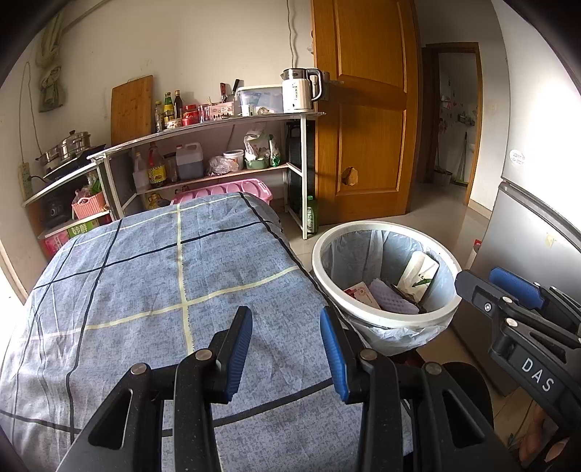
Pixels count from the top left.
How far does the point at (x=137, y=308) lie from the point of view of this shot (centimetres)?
about 23.6 centimetres
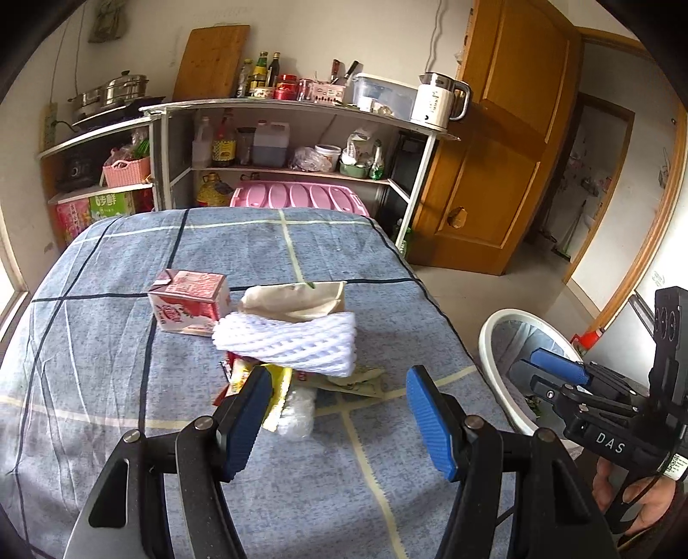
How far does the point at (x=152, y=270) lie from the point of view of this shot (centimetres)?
about 27.1 centimetres
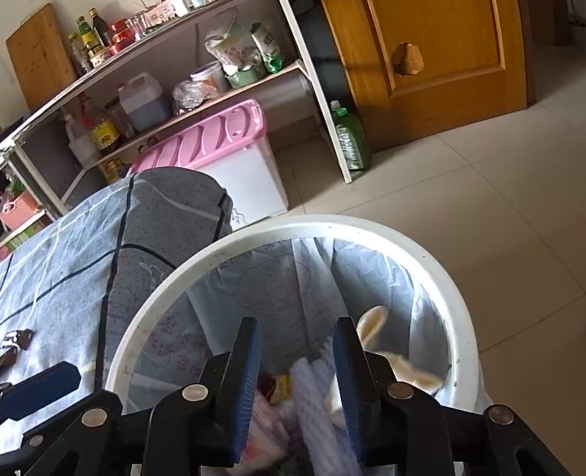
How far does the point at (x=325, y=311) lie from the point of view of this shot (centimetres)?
about 29.0 centimetres
